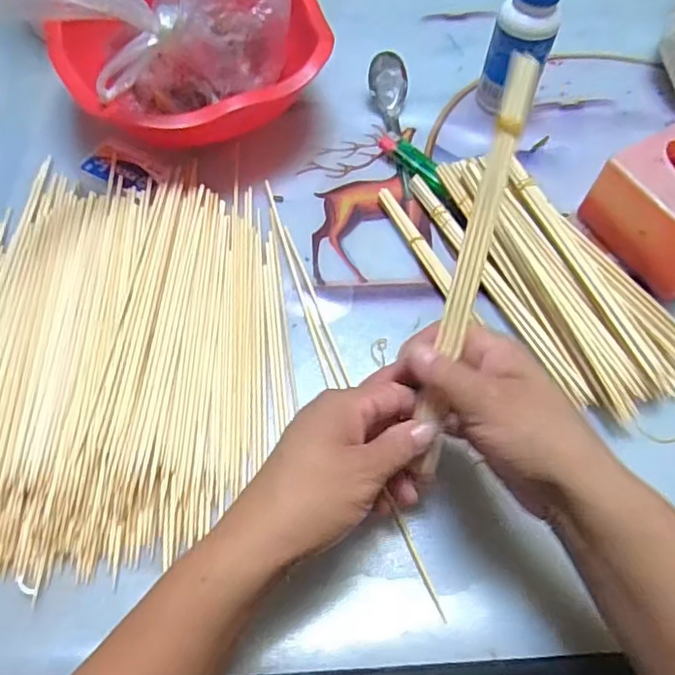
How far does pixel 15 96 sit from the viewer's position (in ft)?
1.955

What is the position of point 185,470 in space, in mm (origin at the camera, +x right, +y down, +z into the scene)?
(-104, 92, 392)

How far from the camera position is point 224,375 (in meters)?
0.432

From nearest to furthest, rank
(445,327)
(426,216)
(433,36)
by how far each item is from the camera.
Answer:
1. (445,327)
2. (426,216)
3. (433,36)

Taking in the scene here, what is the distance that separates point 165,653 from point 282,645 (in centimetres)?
12.0

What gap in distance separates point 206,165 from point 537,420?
15.09 inches

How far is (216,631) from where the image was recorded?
259 millimetres

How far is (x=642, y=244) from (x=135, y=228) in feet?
1.380

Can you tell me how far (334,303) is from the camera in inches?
18.66

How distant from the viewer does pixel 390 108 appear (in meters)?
0.581

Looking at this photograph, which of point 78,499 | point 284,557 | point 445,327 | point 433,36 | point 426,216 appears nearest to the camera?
point 284,557

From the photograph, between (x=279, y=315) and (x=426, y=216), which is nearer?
(x=279, y=315)

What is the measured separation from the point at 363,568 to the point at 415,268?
0.811 ft

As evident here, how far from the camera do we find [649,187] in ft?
1.466

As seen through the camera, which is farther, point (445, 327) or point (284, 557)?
point (445, 327)

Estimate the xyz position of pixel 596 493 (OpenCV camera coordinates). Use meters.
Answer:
(0.122, 0.073, 0.267)

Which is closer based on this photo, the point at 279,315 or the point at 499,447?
the point at 499,447

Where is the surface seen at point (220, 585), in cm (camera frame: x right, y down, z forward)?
(-5.3, 11.2, 25.9)

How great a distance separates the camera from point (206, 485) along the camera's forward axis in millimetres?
391

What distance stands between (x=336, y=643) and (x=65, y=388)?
0.826ft

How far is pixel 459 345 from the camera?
337mm

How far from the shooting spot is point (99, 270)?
45.5 cm

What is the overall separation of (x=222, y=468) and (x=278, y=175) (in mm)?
284
